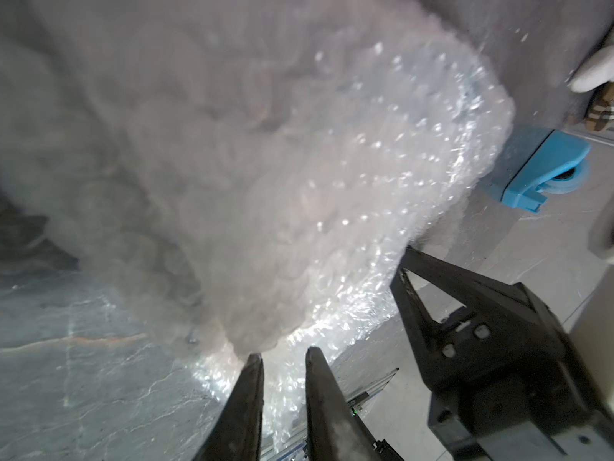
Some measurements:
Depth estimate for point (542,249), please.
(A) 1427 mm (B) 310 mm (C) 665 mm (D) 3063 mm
(C)
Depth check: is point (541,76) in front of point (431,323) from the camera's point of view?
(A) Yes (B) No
(B)
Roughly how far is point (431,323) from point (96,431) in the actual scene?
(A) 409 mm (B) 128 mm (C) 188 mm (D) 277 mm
(C)
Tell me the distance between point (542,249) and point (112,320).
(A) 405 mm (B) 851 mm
(B)
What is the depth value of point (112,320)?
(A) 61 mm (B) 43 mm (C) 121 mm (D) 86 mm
(D)
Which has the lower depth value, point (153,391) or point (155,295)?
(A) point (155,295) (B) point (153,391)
(A)
